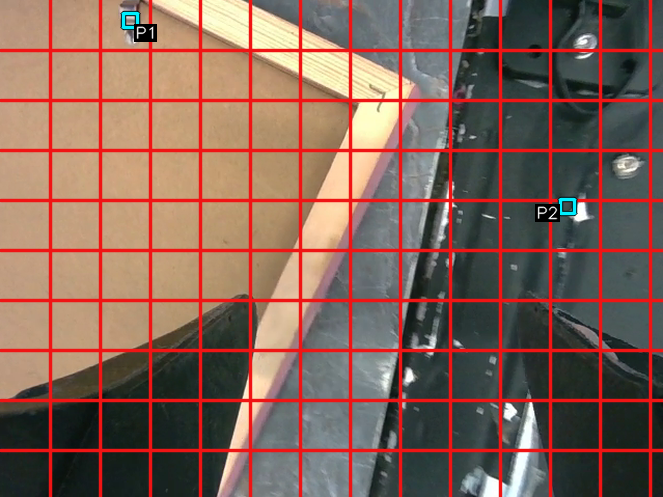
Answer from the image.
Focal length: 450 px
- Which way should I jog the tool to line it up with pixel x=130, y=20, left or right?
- For pixel x=130, y=20, it's left.
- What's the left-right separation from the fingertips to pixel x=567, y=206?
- I'd say 82mm right.
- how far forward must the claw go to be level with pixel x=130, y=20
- Close to 153mm.
